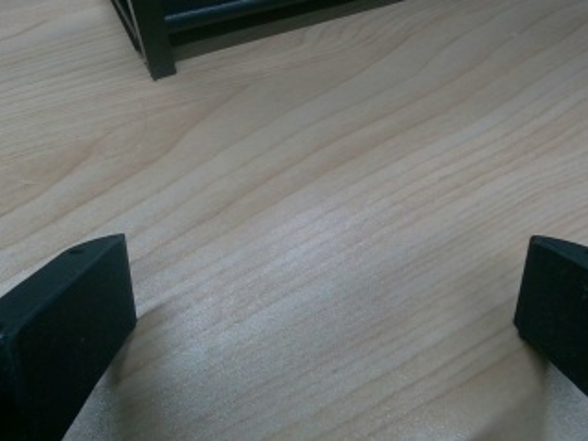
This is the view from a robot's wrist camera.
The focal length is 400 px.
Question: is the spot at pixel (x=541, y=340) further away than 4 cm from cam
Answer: Yes

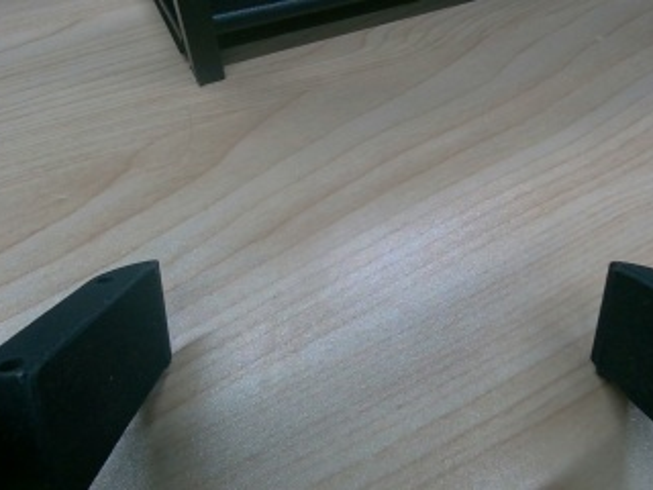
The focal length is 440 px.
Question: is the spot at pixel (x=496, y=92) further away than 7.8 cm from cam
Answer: Yes

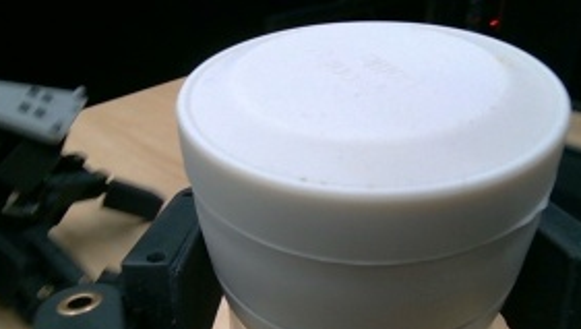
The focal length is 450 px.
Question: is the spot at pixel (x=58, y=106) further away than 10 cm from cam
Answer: Yes

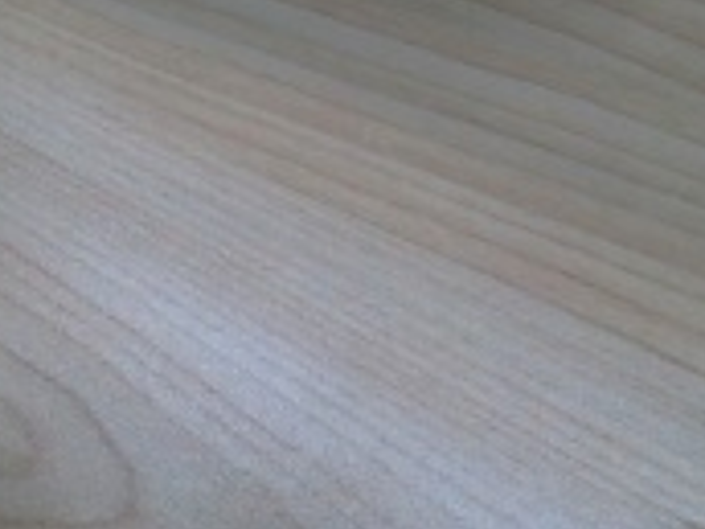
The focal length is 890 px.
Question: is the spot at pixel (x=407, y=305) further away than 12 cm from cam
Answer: Yes

